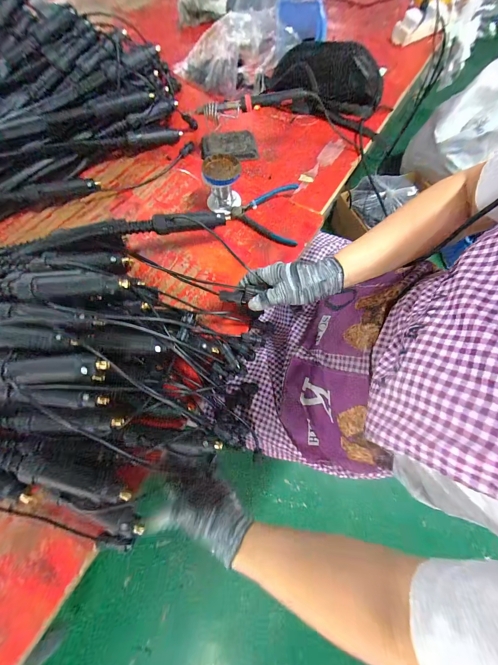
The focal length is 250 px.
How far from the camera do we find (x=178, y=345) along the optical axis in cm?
34.3

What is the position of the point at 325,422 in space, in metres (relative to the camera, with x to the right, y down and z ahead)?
(0.118, 0.137, 0.378)

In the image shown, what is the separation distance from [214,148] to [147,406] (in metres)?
0.521

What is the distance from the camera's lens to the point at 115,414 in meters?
0.328

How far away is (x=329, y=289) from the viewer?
328 millimetres

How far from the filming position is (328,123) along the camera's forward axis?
0.567 meters

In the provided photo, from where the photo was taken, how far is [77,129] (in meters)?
0.503

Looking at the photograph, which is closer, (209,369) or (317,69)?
(209,369)

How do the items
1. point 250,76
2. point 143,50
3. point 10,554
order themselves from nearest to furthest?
1. point 10,554
2. point 143,50
3. point 250,76

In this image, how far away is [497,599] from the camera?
15.2 cm

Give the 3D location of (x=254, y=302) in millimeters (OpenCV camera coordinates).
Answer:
(10, -39, 353)

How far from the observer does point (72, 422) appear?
1.032ft

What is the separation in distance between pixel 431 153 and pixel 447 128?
0.144 metres

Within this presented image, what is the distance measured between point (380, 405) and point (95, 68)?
733mm

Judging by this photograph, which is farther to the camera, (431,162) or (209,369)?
(431,162)

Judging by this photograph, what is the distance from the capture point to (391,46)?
71.1 cm

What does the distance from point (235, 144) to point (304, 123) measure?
0.178 metres

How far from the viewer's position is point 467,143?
108.5cm

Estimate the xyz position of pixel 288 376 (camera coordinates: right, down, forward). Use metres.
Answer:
(0.069, 0.074, 0.419)

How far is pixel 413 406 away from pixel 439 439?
32 millimetres

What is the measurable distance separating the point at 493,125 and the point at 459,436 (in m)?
1.577

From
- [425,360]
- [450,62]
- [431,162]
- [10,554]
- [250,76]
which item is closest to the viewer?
[425,360]
